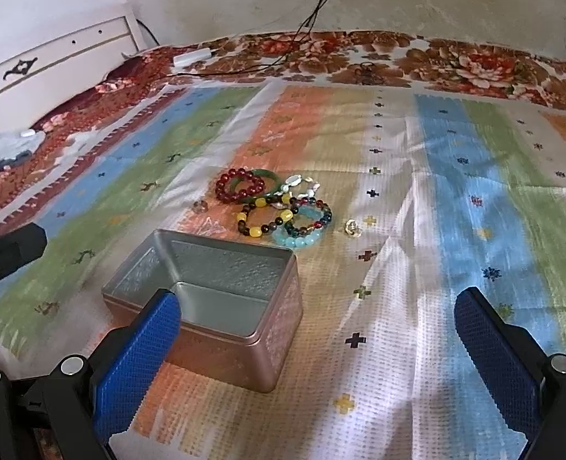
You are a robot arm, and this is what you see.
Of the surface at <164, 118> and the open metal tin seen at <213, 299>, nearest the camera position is the open metal tin seen at <213, 299>.
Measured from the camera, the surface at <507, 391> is 6.7 cm away.
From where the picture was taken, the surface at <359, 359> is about 23.9 cm away.
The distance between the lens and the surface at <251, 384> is 23.5 cm.
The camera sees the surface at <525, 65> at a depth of 72.8 cm.
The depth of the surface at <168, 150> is 58.9 cm.
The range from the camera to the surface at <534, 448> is 4.0 cm.
